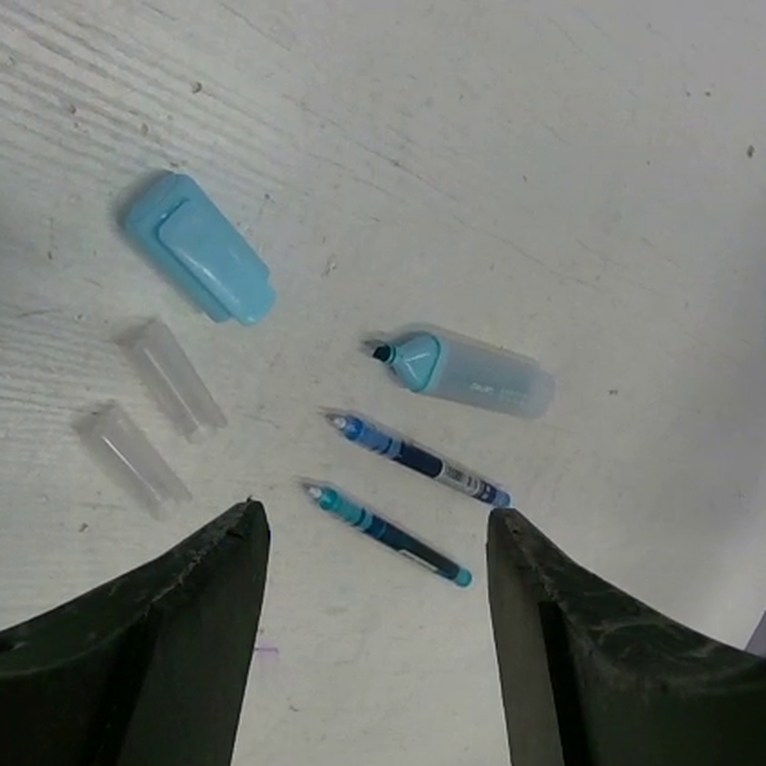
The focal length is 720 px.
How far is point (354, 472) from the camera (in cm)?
29.1
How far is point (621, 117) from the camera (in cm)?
29.9
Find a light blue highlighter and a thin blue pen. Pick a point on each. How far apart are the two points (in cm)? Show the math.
Light blue highlighter: at (173, 222), depth ≈ 19.0 cm
Thin blue pen: at (360, 431), depth ≈ 27.3 cm
Difference in the image plane ≈ 7.1 cm
Depth difference = 27.3 - 19.0 = 8.3 cm
Total distance = √(difference in the image plane² + depth difference²) = √(7.1² + 8.3²) = 10.9 cm
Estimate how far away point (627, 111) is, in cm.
29.9
